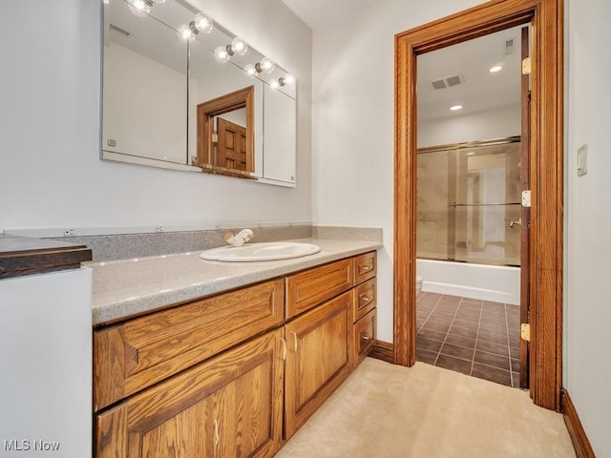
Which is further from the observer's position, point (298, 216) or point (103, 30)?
point (298, 216)

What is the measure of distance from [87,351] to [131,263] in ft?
1.95

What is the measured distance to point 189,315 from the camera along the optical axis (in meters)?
0.75

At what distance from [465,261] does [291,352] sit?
334 centimetres

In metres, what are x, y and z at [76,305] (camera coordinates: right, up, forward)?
(-0.40, -0.14, 0.50)

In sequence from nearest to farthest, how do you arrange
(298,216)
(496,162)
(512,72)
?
1. (298,216)
2. (512,72)
3. (496,162)

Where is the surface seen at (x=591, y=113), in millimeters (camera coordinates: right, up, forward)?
(1076, 437, 1061)

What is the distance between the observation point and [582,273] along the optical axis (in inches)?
45.5

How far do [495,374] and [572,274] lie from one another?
31.8 inches

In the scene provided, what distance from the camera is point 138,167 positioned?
118cm

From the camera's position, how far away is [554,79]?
1.40 metres

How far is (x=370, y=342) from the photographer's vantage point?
1.86 m

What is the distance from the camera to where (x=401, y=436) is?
4.08 ft

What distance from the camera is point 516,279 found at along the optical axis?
3.11m

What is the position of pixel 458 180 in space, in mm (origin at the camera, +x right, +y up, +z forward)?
(2129, 670, 3914)

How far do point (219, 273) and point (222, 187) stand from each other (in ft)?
2.59

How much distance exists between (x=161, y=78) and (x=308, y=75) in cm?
131

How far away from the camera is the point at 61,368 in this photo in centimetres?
49

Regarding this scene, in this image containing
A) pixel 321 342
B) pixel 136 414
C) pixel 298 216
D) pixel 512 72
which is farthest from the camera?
pixel 512 72

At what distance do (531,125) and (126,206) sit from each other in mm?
2003

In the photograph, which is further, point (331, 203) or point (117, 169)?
point (331, 203)

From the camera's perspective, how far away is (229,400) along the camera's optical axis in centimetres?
87

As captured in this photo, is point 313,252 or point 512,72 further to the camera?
point 512,72
